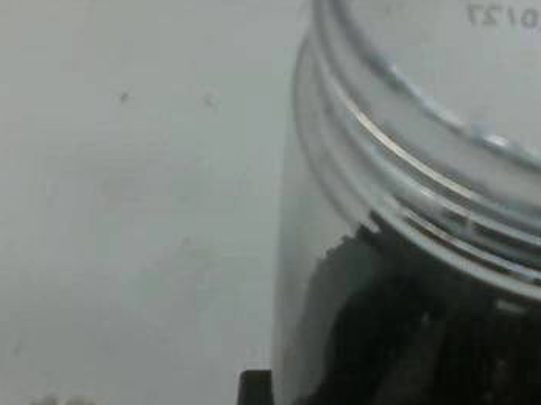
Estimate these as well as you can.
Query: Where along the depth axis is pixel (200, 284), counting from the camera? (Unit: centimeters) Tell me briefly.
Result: Maybe 29.3 cm.
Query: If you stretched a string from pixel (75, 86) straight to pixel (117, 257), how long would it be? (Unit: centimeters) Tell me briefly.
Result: Roughly 7.8 cm in a straight line.
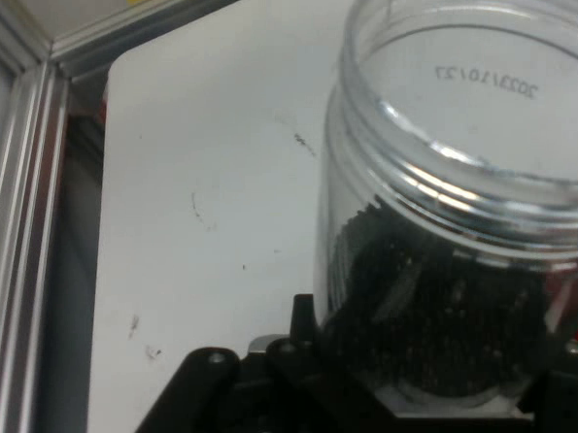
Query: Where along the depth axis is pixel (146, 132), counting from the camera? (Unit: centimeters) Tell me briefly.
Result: Maybe 64.0 cm.
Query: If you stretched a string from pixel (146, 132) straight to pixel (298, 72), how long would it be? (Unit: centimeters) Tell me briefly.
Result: Roughly 17.8 cm in a straight line.
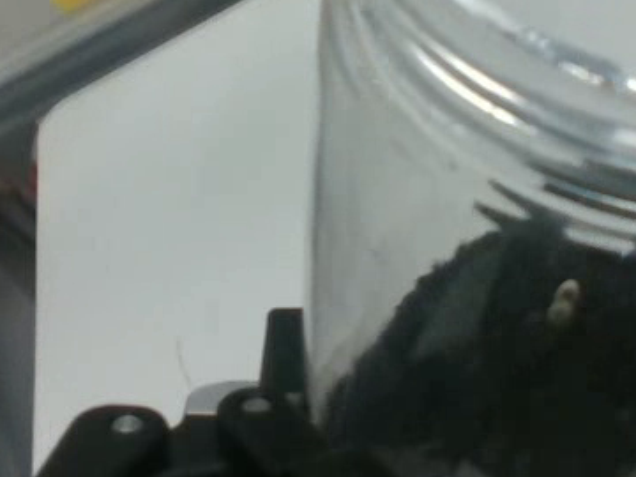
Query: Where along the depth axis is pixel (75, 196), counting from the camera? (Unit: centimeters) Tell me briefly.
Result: Maybe 75.3 cm.
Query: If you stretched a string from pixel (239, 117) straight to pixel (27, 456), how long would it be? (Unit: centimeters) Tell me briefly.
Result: Roughly 43.7 cm in a straight line.
